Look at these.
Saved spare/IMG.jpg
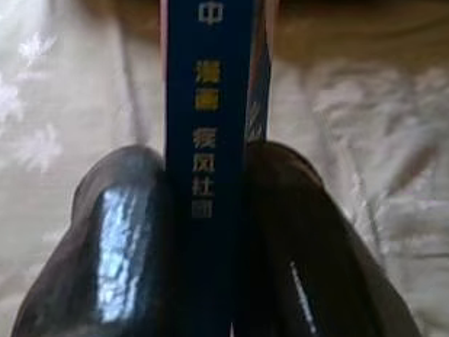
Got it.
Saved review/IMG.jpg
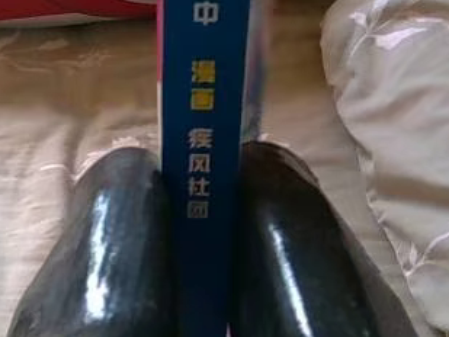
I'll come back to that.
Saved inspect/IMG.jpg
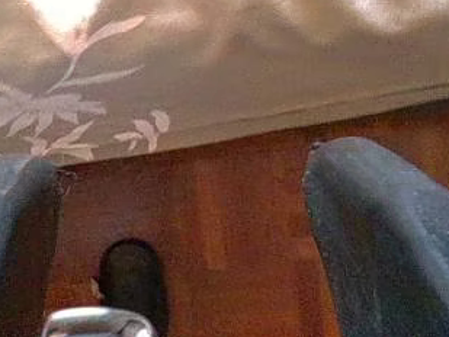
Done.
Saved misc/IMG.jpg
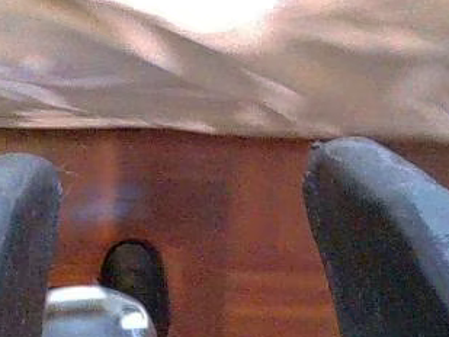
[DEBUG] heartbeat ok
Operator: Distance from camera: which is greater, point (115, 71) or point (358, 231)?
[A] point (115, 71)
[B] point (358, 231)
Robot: [A] point (115, 71)
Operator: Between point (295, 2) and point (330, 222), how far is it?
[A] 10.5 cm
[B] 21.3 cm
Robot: [B] 21.3 cm
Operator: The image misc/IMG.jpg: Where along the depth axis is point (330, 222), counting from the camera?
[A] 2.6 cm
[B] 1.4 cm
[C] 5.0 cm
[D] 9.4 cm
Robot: [D] 9.4 cm
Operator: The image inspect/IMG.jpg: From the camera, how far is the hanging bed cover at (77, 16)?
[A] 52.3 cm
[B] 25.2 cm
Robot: [B] 25.2 cm
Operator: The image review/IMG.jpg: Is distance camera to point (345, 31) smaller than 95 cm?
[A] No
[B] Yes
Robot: [B] Yes
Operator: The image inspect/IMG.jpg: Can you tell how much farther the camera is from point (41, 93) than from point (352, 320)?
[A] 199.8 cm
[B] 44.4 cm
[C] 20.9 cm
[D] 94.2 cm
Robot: [C] 20.9 cm
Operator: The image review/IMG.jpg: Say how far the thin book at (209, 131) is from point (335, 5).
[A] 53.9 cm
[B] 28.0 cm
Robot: [A] 53.9 cm
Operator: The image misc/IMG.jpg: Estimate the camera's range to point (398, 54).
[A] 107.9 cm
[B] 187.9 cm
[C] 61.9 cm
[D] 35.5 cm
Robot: [D] 35.5 cm
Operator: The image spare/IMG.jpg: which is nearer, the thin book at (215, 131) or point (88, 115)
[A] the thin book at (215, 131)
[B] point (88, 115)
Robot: [A] the thin book at (215, 131)
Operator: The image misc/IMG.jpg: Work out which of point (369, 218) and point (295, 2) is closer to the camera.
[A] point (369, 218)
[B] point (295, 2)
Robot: [A] point (369, 218)
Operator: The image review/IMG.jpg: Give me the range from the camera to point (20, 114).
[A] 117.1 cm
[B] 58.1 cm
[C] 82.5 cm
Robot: [B] 58.1 cm
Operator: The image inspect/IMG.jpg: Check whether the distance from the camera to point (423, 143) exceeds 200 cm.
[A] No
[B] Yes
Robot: [A] No
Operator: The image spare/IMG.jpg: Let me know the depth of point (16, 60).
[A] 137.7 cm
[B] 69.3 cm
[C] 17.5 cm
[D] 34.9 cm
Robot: [B] 69.3 cm
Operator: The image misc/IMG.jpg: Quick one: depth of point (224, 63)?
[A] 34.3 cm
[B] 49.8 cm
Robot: [A] 34.3 cm
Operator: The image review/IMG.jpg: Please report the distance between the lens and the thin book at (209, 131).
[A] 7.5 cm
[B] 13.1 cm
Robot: [A] 7.5 cm
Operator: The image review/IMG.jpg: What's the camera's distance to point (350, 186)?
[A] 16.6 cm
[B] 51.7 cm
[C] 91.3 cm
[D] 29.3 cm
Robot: [B] 51.7 cm
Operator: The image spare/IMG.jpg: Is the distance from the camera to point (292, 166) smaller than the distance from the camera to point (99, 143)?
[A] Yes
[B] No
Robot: [A] Yes
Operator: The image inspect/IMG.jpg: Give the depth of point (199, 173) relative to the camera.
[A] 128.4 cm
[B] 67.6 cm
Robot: [B] 67.6 cm
